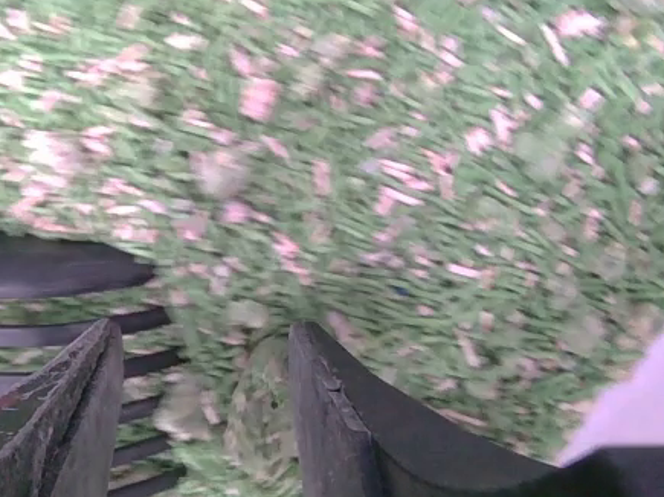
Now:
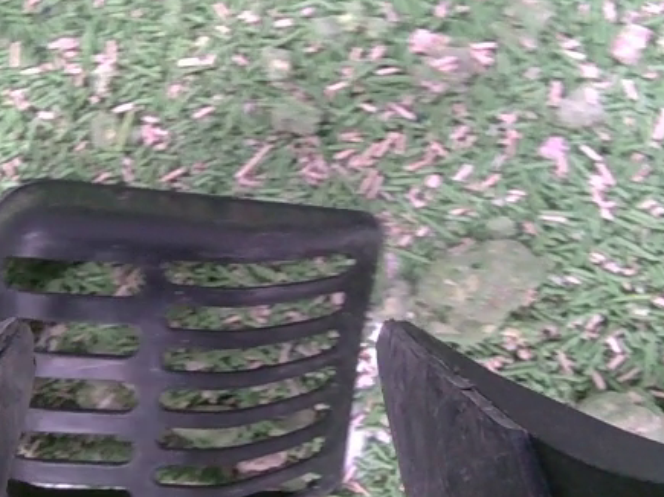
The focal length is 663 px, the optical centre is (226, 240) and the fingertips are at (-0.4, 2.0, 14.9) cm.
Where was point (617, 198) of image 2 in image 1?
[307, 264]
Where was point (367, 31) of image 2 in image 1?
out of view
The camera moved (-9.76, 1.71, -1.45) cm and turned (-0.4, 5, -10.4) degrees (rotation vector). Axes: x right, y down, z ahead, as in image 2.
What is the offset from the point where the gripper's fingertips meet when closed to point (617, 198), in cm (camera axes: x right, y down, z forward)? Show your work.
Same point in image 1: (307, 264)
Lens distortion: small
With the camera's turn undone = (307, 264) rotated by (0.4, -5, 10.4) degrees = (244, 268)
Shift in x = 244 - 617 = -373 px
Pixels from centre = 244 - 226 = 18 px
Depth = (focal length * move right - pixels from centre * move ahead) / shift = (663 * (-9.76) - 18 * (-1.45)) / (-373) = (-6470.88 - (-26.1)) / (-373) = -6444.78 / (-373) = 17.3 cm
Right of the camera = (x - centre x) * depth / focal length = (617 - 226) * 17.3 / 663 = 10.2 cm
Down from the camera = (y - centre y) * depth / focal length = (198 - 240) * 17.3 / 663 = -1.1 cm
From the fingertips = (right, down, depth) - fingertips = (10.2, -1.1, 17.3) - (-0.4, 2.0, 14.9) = (10.6, -3.1, 2.4) cm
Is that point where the fingertips would close? no
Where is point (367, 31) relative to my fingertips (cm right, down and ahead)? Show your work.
Same point in image 1: out of view, so can't triangulate
Depth ≈ 16.7 cm
Right of the camera = (x - centre x) * depth / focal length = (367 - 226) * 16.7 / 663 = 3.6 cm
Down from the camera = (y - centre y) * depth / focal length = (31 - 240) * 16.7 / 663 = -5.3 cm
From the fingertips = (right, down, depth) - fingertips = (3.6, -5.3, 16.7) - (-0.4, 2.0, 14.9) = (4.0, -7.3, 1.8) cm
Is that point where the fingertips would close? no
